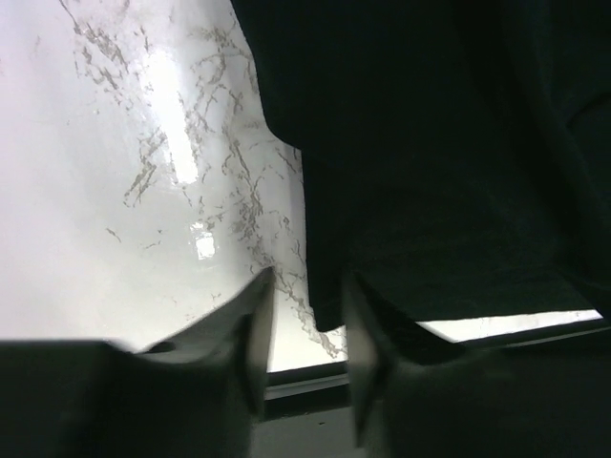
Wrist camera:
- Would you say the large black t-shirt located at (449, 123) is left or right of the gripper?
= right
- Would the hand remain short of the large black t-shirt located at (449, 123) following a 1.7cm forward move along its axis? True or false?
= true
